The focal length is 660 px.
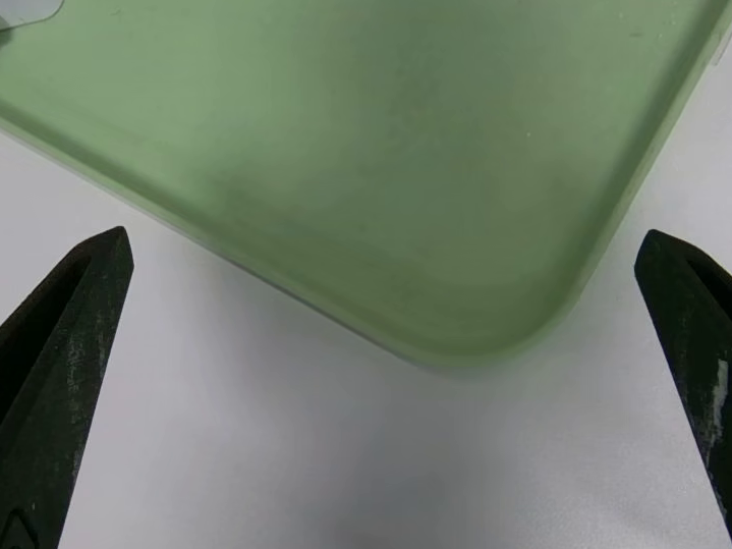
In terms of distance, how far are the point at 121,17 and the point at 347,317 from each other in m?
0.13

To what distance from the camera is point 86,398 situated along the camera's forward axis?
9.6 centimetres

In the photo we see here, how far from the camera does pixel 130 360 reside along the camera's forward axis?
0.21m

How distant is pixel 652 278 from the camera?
0.12 metres

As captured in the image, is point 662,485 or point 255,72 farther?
point 255,72

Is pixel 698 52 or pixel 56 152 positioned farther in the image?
pixel 56 152

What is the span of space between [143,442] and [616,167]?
164 millimetres

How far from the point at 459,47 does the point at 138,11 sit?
0.11 m

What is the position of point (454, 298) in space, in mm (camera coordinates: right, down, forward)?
(25, 7, 192)

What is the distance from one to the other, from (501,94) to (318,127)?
0.180 ft

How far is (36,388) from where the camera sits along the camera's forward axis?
0.08m

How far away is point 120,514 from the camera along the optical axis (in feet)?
0.68

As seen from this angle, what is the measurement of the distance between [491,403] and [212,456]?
86mm

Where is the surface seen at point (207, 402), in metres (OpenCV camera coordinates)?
(-0.050, 0.040, 0.204)

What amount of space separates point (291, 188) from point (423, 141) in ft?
0.14

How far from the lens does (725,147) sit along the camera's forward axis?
18.6 centimetres

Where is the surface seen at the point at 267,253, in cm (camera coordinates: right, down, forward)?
(-3.1, -0.7, 20.2)

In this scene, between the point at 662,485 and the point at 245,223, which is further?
the point at 245,223

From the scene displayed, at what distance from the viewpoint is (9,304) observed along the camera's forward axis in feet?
0.71

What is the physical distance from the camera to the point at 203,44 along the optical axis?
0.21 m

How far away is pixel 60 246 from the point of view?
0.708 feet
